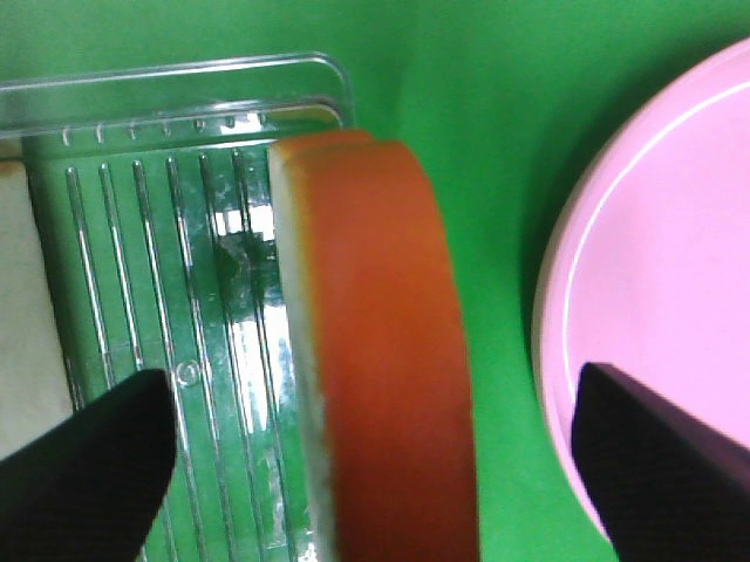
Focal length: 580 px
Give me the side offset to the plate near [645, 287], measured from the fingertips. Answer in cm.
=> 10 centimeters to the right or so.
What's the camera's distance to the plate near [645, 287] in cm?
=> 21 centimeters.
